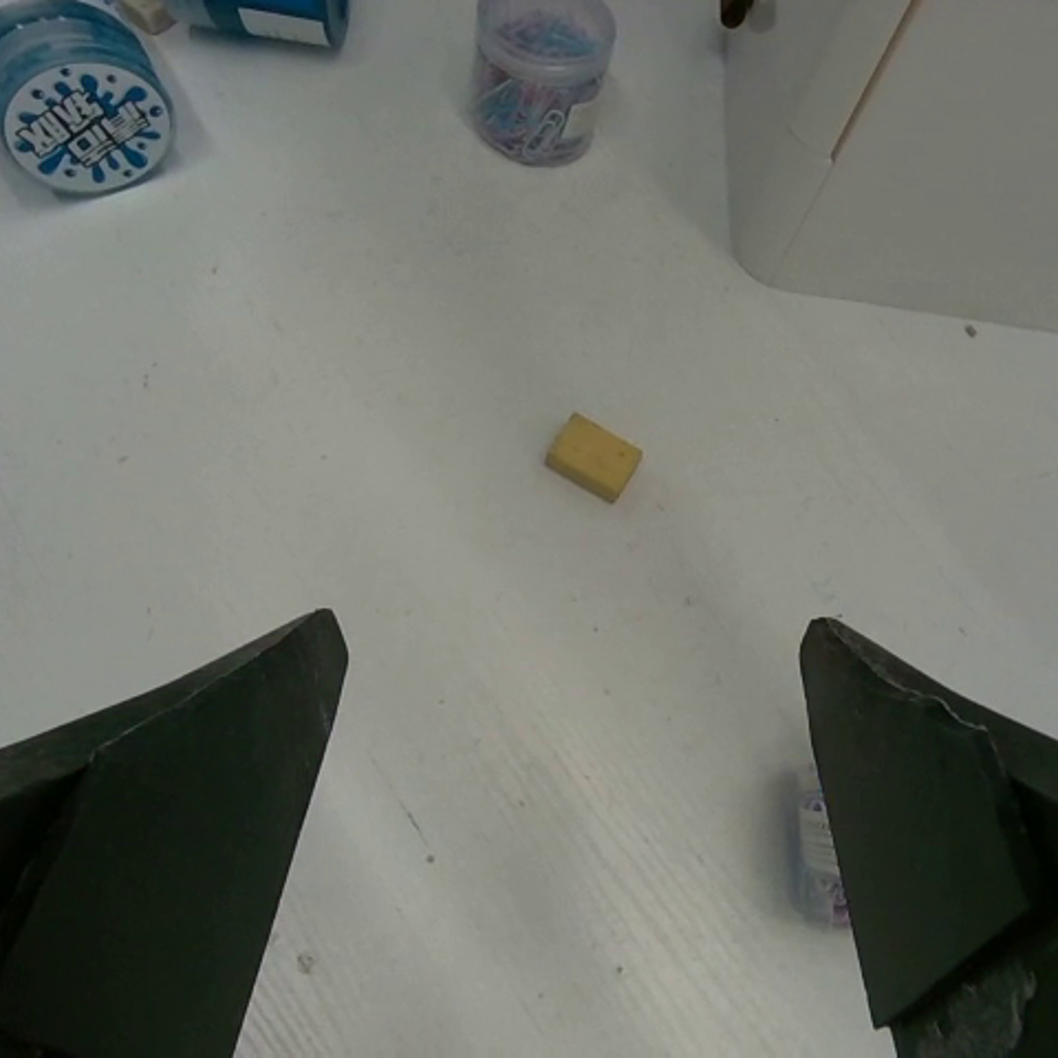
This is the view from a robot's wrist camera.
[INFO] the small tan block near (589, 452) - width: 3.2 centimeters
